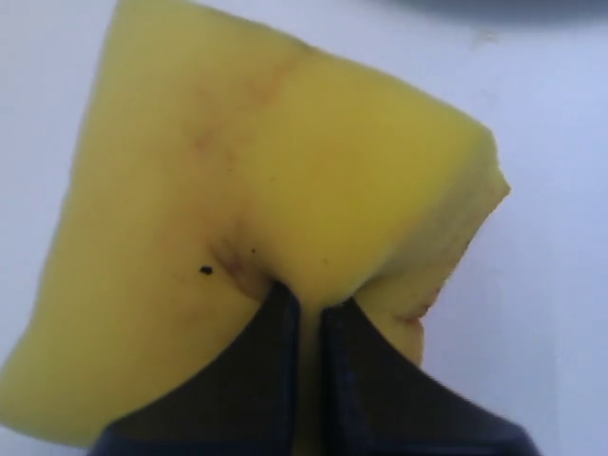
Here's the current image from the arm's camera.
camera range gap pixel (28,168) over the yellow sponge at (275,180): 73 millimetres.
pixel (564,353) farther than pixel (276,425) by: 95 millimetres.
depth to pixel (281,302): 102 millimetres.
distance between pixel (603,127) and the yellow sponge at (275,180): 111 millimetres.
